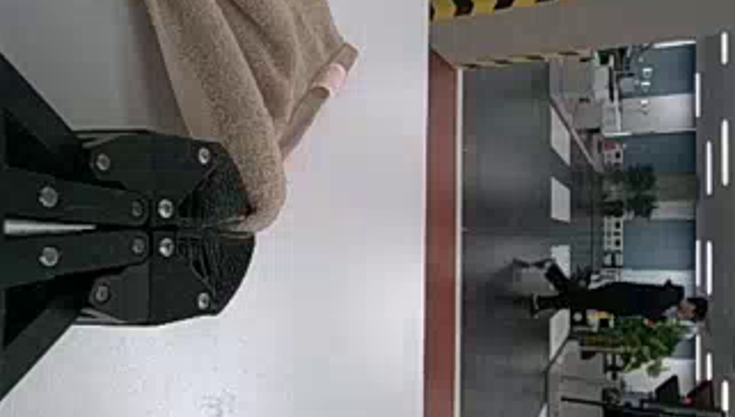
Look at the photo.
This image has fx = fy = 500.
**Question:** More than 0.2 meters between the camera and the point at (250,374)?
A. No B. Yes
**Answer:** B

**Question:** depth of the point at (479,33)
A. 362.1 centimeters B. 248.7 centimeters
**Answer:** B

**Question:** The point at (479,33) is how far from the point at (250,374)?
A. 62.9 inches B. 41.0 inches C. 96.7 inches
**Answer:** C

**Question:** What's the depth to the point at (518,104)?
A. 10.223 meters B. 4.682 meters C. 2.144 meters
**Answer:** B

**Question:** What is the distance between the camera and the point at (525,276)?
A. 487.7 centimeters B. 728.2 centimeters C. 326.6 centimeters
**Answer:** A

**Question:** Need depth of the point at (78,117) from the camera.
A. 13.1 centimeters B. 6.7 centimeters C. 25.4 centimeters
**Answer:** C

